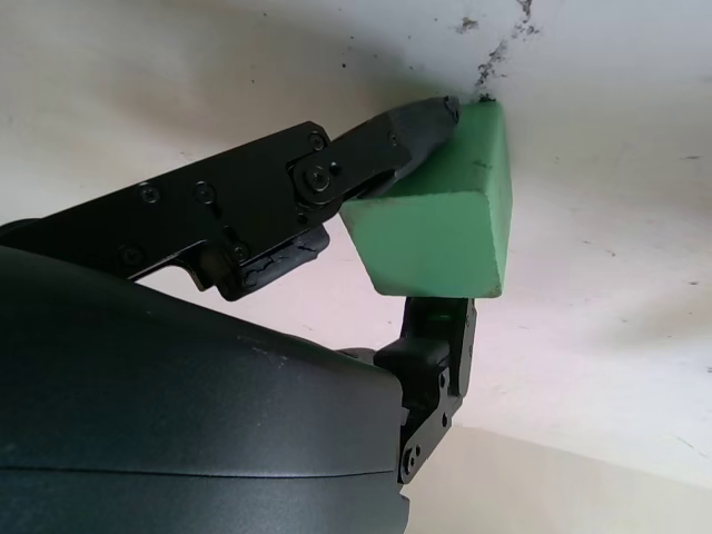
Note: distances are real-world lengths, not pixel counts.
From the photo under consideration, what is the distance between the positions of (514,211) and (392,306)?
15.0 centimetres

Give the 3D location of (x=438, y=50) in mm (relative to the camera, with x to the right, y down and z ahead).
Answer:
(23, -69, 137)

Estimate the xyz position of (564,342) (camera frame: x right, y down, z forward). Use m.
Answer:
(0.145, 0.054, 0.317)

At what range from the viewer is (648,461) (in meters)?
0.612

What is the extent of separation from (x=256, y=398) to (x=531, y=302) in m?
0.239

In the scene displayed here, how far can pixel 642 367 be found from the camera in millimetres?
329

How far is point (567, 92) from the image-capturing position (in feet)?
0.461

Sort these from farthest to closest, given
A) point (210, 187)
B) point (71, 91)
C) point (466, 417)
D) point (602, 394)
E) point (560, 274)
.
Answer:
point (466, 417) → point (602, 394) → point (560, 274) → point (71, 91) → point (210, 187)

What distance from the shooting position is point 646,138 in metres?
0.149

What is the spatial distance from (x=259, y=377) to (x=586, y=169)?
6.05 inches

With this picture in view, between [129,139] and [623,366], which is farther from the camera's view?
[623,366]

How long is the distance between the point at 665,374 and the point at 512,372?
0.390 feet

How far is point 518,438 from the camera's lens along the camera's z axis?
0.678 meters

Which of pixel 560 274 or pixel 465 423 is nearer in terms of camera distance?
pixel 560 274

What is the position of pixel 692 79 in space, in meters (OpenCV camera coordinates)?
(0.097, -0.056, 0.128)

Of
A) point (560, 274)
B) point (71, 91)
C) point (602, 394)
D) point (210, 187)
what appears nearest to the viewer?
point (210, 187)

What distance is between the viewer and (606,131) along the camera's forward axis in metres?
0.151

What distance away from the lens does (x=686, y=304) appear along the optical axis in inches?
9.35

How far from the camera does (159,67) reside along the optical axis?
16.8cm

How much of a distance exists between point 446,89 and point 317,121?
5.4 cm

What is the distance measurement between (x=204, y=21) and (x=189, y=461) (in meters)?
0.143

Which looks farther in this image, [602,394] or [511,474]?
[511,474]

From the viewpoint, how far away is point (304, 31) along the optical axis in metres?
0.142
